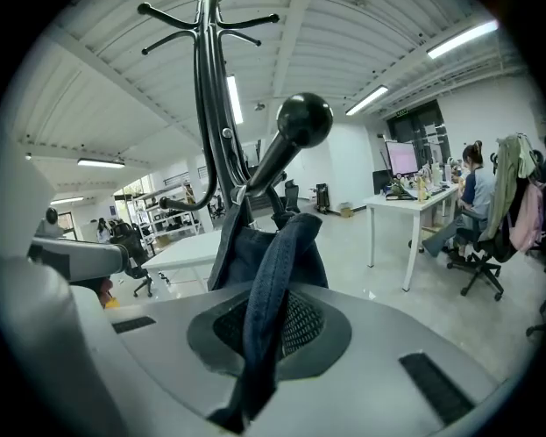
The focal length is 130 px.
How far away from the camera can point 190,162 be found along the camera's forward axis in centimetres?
345.0

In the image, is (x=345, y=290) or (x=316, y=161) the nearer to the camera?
(x=345, y=290)

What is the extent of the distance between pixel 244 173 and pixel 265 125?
4.11 meters

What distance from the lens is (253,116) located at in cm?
269.1

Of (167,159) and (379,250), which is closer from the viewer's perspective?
(379,250)

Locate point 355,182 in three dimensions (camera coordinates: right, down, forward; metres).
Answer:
(2.124, -0.938, 3.011)

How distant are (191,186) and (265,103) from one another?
3.02m

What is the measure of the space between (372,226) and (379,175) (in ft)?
1.71

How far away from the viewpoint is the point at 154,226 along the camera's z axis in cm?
339.1

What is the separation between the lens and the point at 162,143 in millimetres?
2490

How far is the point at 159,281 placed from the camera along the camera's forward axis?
2.495ft

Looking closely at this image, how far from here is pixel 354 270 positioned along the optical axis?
1.29 metres

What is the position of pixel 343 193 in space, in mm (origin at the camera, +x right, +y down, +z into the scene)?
(1764, -628, 3056)

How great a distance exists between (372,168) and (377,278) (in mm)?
3190

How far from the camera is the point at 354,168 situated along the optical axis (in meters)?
2.96

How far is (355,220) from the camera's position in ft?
8.63

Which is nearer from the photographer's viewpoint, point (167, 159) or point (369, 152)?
point (369, 152)
